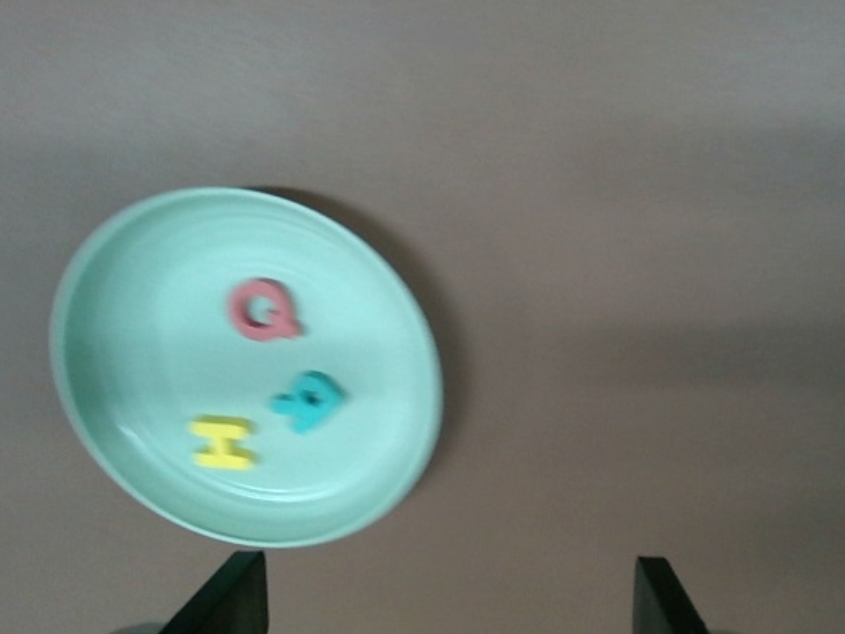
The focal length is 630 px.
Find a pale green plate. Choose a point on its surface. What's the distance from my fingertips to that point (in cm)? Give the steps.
Where the fingertips would meet: at (451, 587), depth ≈ 16.4 cm
Pale green plate: at (152, 356), depth ≈ 34.0 cm
Forward = object depth - fingertip depth = 34.0 - 16.4 = 17.6 cm
Right of the fingertips ≈ -17.6 cm
Down from the fingertips ≈ -5.9 cm
Distance = √(forward² + right² + down²) = √(17.6² + (-17.6)² + (-5.9)²) = 25.6 cm
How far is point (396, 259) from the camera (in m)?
0.322
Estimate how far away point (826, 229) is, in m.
0.309
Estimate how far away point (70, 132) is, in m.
0.307
